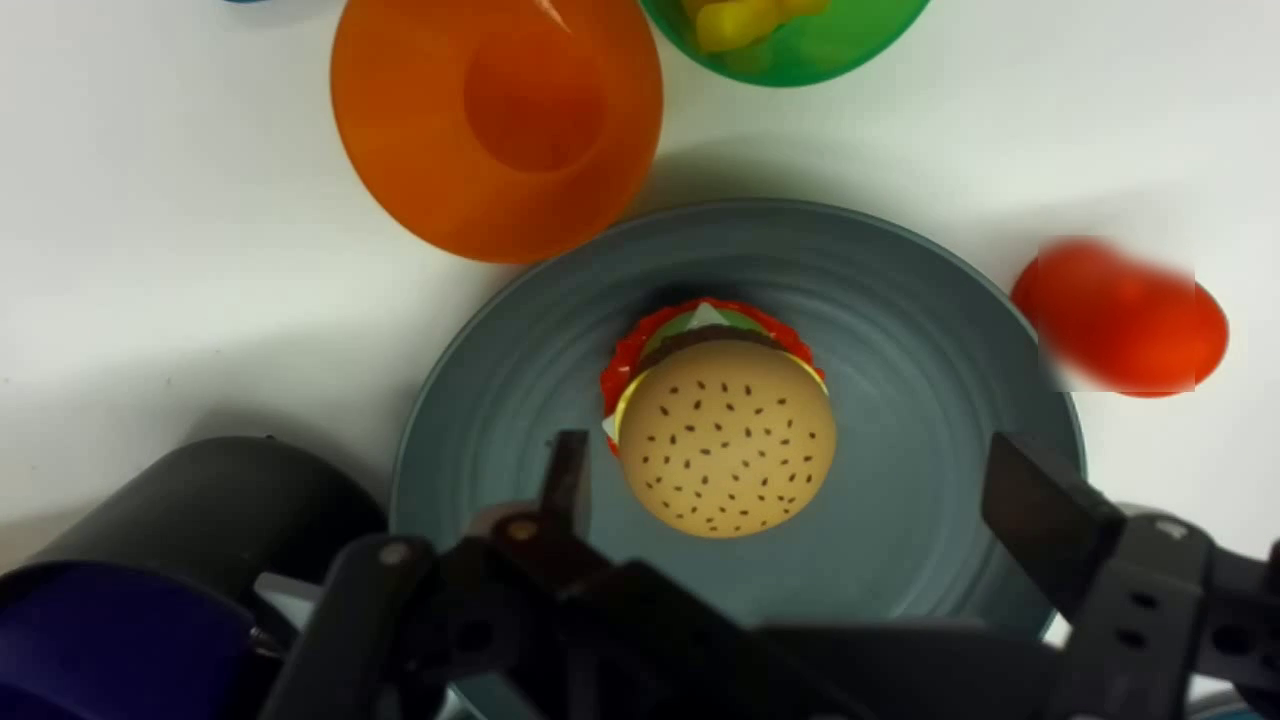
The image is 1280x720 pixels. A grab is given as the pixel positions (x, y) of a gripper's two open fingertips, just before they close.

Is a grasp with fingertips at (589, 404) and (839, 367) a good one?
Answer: Yes

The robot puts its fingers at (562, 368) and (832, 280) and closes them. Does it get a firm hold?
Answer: No

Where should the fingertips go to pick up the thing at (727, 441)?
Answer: [[587, 443], [851, 374]]

